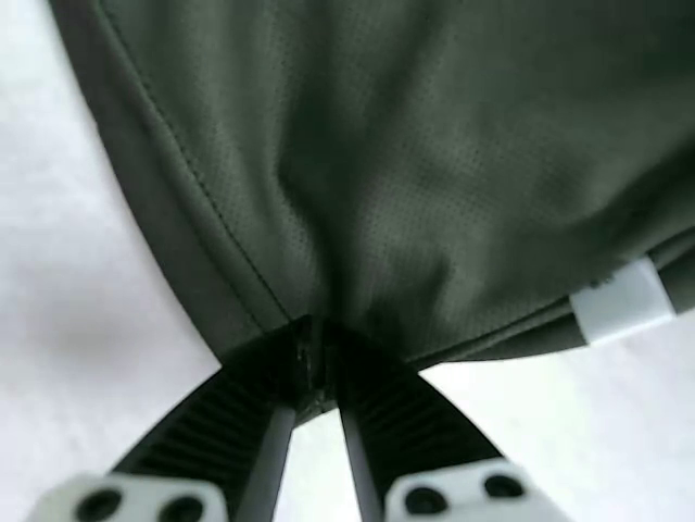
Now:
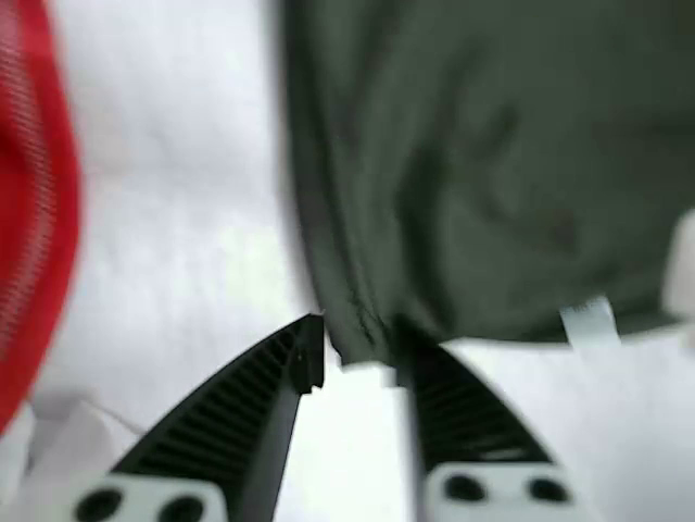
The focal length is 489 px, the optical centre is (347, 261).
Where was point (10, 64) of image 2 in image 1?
out of view
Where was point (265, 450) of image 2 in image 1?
on the gripper
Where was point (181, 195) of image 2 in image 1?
out of view
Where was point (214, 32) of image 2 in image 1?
out of view
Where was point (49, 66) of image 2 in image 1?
out of view
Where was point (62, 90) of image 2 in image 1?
out of view
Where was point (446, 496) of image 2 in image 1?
on the gripper
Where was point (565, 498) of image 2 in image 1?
on the gripper
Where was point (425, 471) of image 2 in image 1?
on the gripper
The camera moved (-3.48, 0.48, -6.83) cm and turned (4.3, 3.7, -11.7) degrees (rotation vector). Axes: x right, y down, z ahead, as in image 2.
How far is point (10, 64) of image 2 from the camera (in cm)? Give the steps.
Same point in image 1: out of view, so can't triangulate
Estimated depth ≈ 14.4 cm
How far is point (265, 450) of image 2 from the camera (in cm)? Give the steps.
Same point in image 1: it moves with the camera, so can't triangulate
Estimated depth ≈ 9.1 cm
